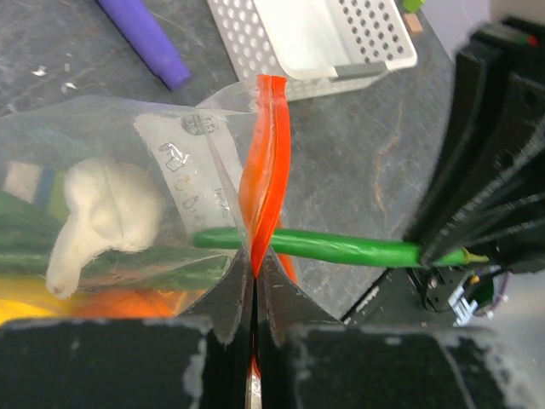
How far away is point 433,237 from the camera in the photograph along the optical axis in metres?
0.217

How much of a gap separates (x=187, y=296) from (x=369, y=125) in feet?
1.167

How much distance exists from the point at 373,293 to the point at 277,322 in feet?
1.238

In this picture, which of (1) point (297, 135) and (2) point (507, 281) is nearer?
(1) point (297, 135)

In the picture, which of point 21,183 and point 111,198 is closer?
point 111,198

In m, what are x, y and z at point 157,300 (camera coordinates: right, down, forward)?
(-0.076, 0.064, 0.242)

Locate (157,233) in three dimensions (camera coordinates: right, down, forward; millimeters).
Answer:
(-74, 19, 232)

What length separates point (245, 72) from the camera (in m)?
0.382

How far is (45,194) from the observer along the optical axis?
272mm

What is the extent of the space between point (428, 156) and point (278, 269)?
49.5 centimetres

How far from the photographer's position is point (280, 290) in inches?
3.76

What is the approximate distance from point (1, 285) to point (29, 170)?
8.9 cm

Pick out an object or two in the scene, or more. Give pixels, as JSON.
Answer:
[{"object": "open zipper", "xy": [270, 153]}]

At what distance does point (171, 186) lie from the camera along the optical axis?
23.4cm

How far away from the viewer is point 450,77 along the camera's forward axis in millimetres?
631

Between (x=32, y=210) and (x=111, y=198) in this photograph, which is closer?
(x=111, y=198)

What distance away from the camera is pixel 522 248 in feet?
1.307

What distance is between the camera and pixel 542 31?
0.167 metres
